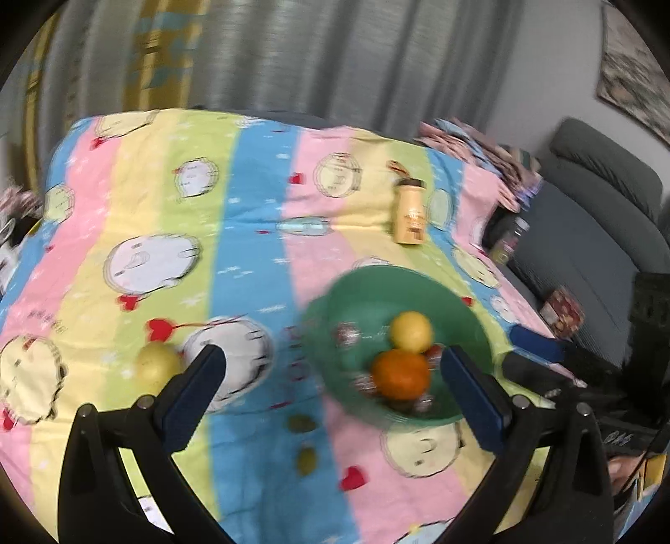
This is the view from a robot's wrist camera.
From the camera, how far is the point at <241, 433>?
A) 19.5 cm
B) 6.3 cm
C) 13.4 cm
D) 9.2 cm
A)
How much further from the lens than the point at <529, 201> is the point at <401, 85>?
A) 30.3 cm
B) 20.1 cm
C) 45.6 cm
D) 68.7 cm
B)
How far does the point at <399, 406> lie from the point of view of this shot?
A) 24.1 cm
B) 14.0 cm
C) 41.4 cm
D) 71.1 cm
A)
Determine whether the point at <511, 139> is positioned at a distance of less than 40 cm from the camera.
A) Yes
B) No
B)
